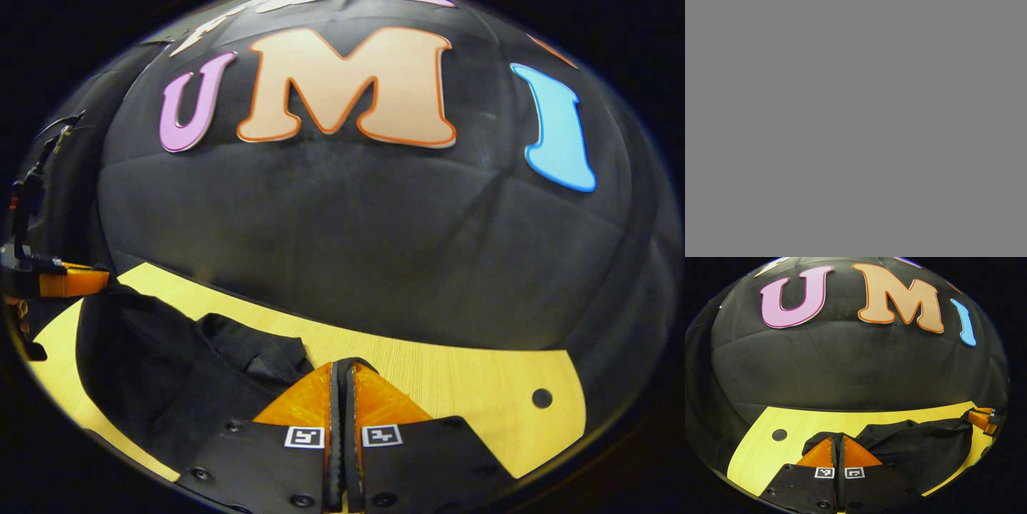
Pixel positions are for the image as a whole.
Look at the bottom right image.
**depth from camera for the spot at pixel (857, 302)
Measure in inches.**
Estimated at 10.0 in.

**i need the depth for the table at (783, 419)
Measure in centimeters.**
It's 32.5 cm away.

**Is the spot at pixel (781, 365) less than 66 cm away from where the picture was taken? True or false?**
true

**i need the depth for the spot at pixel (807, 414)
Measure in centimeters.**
I'd say 37.5 cm.

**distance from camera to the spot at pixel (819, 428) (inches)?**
Estimated at 12.6 in.

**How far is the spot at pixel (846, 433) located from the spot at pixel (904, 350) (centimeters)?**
Looks like 35.2 cm.

